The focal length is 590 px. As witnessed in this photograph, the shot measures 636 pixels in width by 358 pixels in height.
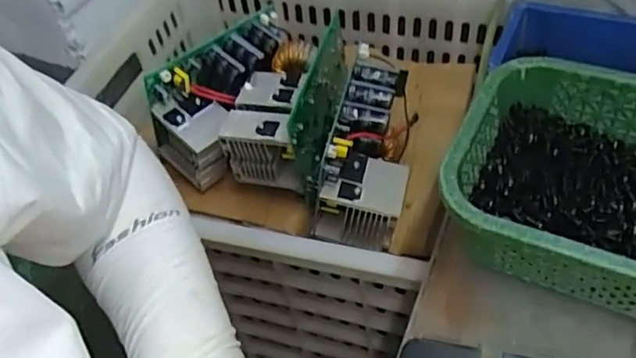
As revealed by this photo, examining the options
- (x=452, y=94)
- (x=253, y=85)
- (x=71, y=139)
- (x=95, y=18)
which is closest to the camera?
(x=71, y=139)

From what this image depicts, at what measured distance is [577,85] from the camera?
0.407m

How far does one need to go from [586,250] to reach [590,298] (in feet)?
0.216

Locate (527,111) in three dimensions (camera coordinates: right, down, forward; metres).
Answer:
(0.152, -0.049, 0.428)

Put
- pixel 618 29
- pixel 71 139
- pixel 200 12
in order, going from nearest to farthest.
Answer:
pixel 71 139, pixel 618 29, pixel 200 12

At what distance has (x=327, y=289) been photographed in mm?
576

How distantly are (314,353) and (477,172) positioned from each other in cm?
39.7

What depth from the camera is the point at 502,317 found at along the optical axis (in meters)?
0.375

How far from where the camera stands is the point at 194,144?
55.3cm

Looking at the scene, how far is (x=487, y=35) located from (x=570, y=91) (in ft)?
1.328

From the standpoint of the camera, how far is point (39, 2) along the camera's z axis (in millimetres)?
739

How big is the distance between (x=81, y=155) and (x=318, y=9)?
0.587 metres

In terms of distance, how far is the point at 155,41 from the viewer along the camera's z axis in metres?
0.844

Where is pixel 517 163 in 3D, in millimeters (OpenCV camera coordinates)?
(139, -11, 411)

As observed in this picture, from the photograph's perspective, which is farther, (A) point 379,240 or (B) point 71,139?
(A) point 379,240

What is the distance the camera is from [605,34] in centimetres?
47.2

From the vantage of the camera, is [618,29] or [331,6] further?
[331,6]

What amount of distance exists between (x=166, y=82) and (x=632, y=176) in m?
0.398

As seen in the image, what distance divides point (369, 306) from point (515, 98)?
26.0 cm

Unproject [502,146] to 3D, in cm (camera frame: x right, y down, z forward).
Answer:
(13.0, -2.3, 41.9)

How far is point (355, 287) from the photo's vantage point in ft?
1.859

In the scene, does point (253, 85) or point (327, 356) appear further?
point (327, 356)

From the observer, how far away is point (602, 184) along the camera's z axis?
39.6 cm
